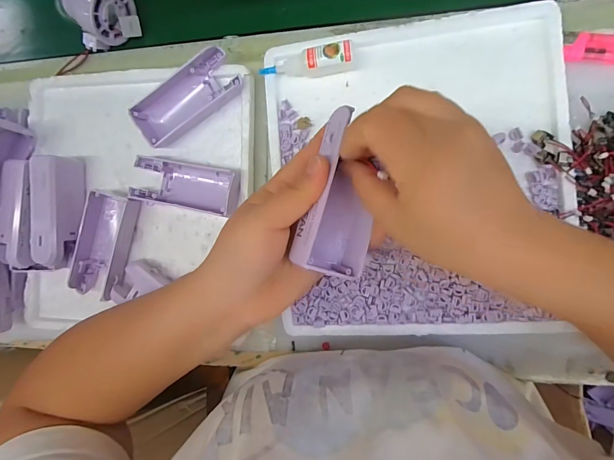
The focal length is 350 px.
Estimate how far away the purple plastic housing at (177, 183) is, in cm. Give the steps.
Edges: (134, 165), (239, 187)
Actual span: about 10.5 cm
Span in the image = sqrt((239 - 134)^2 + (187 - 165)^2) = 107 px
Depth = focal length * actual span / span in the image = 350 * 10.5 / 107 = 34.3 cm
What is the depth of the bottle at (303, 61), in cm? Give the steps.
Edges: (258, 73), (353, 54)
Actual span: about 8.8 cm
Span in the image = sqrt((353 - 258)^2 + (73 - 54)^2) = 97 px
Depth = focal length * actual span / span in the image = 350 * 8.8 / 97 = 31.8 cm
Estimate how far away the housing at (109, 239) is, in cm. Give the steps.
Edges: (110, 192), (84, 294)
Actual span: about 10.7 cm
Span in the image = sqrt((110 - 84)^2 + (294 - 192)^2) = 105 px
Depth = focal length * actual span / span in the image = 350 * 10.7 / 105 = 35.7 cm
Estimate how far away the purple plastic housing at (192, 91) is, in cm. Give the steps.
Edges: (134, 122), (225, 53)
Actual span: about 11.2 cm
Span in the image = sqrt((225 - 134)^2 + (122 - 53)^2) = 114 px
Depth = focal length * actual span / span in the image = 350 * 11.2 / 114 = 34.4 cm
